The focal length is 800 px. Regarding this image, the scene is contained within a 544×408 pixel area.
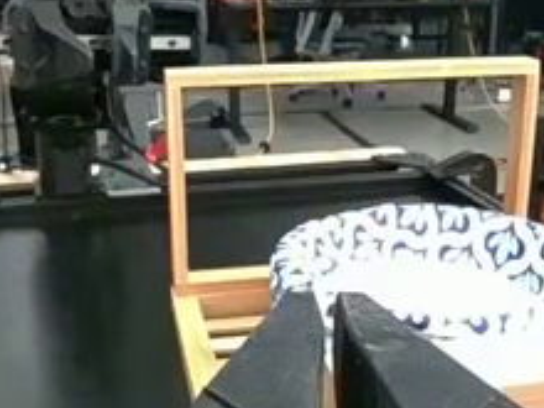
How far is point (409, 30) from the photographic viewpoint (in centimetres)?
553.3

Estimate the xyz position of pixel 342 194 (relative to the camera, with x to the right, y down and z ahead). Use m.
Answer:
(0.072, -0.010, 0.826)

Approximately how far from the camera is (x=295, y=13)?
17.160 ft

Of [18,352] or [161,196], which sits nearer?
[18,352]

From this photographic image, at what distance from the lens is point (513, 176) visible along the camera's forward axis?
0.579m

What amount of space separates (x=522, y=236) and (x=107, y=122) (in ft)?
1.331

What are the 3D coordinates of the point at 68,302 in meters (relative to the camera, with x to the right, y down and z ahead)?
(-0.146, 0.071, 0.578)

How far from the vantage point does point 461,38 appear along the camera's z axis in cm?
560.8

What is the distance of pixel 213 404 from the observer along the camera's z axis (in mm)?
73

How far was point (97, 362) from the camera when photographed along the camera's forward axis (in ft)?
1.613

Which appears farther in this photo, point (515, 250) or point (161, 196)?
point (161, 196)

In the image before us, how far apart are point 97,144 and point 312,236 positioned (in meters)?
0.334

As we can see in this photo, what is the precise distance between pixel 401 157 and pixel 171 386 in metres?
0.499

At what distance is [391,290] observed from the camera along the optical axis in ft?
1.646

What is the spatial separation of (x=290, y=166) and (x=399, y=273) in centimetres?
37.2

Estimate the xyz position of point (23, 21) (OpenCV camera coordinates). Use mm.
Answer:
(-173, -127, 559)

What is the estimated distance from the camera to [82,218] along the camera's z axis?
758mm

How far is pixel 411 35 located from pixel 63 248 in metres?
5.145

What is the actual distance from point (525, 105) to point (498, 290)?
13.8 cm

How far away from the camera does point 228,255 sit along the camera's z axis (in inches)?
26.06
